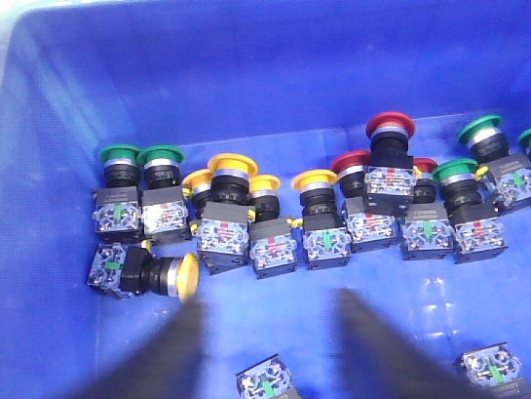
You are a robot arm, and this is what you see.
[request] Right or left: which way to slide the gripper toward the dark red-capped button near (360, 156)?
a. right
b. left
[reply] a
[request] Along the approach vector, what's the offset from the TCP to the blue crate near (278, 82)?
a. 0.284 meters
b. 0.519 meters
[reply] a
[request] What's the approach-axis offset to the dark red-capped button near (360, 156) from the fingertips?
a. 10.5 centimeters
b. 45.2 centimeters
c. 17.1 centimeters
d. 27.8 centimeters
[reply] d
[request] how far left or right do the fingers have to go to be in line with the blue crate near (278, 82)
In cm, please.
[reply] Right 1.3 centimeters
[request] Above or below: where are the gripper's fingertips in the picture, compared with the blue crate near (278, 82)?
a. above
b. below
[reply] b
